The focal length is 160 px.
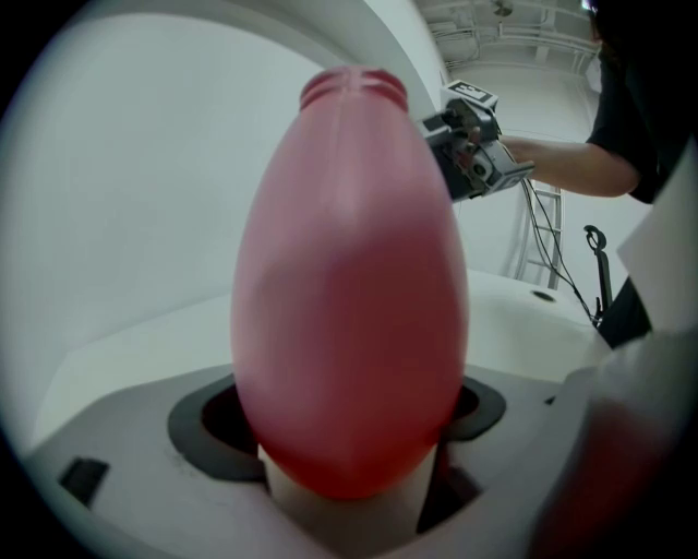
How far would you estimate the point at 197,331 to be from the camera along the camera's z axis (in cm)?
16.9

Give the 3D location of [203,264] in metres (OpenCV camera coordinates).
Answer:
(-0.241, -0.023, 0.223)

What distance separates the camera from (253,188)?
254 mm

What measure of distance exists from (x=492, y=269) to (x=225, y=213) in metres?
1.971

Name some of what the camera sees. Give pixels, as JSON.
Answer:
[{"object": "bottle", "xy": [349, 285]}, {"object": "ladder", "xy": [542, 235]}]

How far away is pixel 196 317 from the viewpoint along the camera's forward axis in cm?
19.5

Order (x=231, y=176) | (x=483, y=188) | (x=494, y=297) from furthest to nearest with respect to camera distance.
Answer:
(x=494, y=297)
(x=231, y=176)
(x=483, y=188)

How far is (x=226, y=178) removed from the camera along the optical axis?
0.211 metres

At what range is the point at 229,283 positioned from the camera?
26.9cm

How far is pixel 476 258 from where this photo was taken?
4.458 ft

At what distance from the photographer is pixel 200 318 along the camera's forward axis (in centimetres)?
19.4

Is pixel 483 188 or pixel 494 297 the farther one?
pixel 494 297

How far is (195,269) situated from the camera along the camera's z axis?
0.700ft

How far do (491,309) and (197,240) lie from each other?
0.513 metres

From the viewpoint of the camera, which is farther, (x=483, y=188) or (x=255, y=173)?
(x=255, y=173)

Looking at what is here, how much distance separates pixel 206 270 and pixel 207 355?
0.157 meters

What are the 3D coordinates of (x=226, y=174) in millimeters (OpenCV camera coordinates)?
(-201, -173, 209)

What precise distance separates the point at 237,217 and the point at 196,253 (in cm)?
9.2
